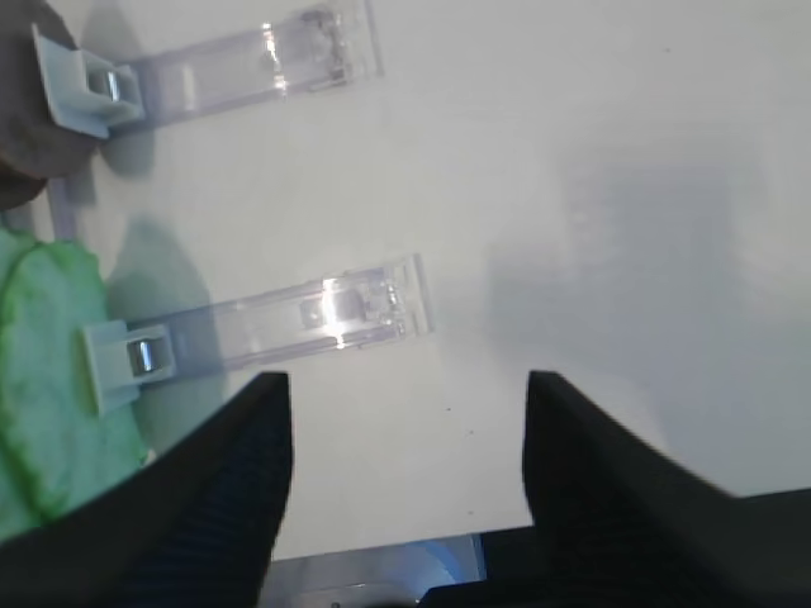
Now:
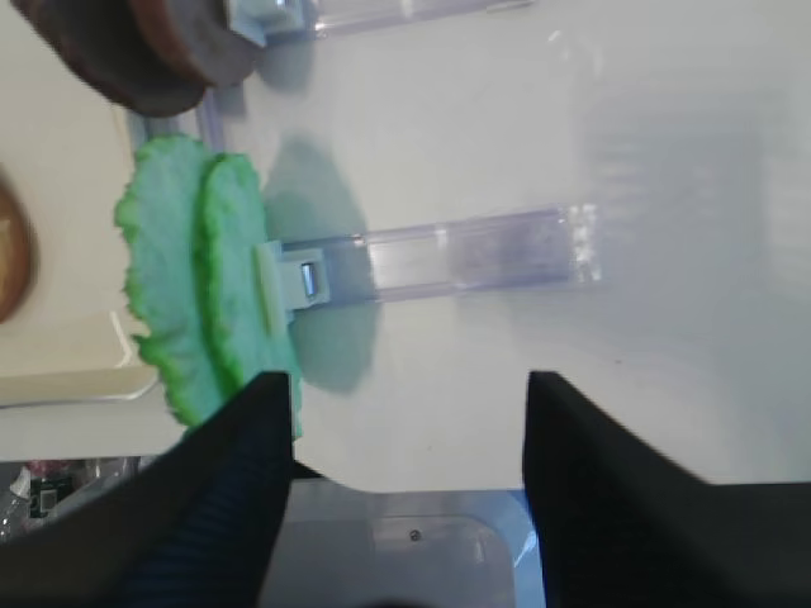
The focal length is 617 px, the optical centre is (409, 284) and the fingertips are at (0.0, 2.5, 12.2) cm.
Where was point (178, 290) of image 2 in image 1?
out of view
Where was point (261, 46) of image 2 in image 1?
[103, 137]
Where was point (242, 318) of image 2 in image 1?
[41, 401]
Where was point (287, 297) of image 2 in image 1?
[104, 376]
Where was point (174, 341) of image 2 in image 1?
out of view
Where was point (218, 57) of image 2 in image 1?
[40, 153]
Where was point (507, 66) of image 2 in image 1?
[333, 140]
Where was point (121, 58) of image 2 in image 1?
out of view
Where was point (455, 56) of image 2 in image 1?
[284, 135]
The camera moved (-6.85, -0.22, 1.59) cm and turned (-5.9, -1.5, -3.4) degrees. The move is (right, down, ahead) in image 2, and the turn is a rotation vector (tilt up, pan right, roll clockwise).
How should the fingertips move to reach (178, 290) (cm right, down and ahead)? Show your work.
In image 1: out of view, so can't triangulate
Estimated depth ≈ 18.5 cm
Right of the camera = (x - centre x) × depth / focal length = (178 - 409) × 18.5 / 617 = -6.9 cm
Down from the camera = (y - centre y) × depth / focal length = (290 - 284) × 18.5 / 617 = 0.2 cm
From the fingertips = (right, down, depth) - fingertips = (-6.9, 0.2, 18.5) - (0.0, 2.5, 12.2) = (-6.9, -2.3, 6.3) cm
Would the fingertips close on that exact spot? no
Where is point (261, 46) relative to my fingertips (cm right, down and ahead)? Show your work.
In image 1: (103, 137)
Lens distortion: small
With the camera's turn undone = (103, 137) rotated by (5.9, 1.5, 3.4) degrees = (125, 52)
Disparity in x = 125 - 261 = -136 px
Pixels from centre = 125 - 409 = -284 px
Depth = (focal length × move right - pixels from centre × move ahead) / disparity = (617 × (-6.85) - (-284) × 1.59) / (-136) = (-4226.45 - (-451.56)) / (-136) = -3774.89 / (-136) = 27.8 cm
Right of the camera = (x - centre x) × depth / focal length = (261 - 409) × 27.8 / 617 = -6.7 cm
Down from the camera = (y - centre y) × depth / focal length = (46 - 284) × 27.8 / 617 = -10.7 cm
From the fingertips = (right, down, depth) - fingertips = (-6.7, -10.7, 27.8) - (0.0, 2.5, 12.2) = (-6.7, -13.2, 15.6) cm
Would the fingertips close on that exact spot? no
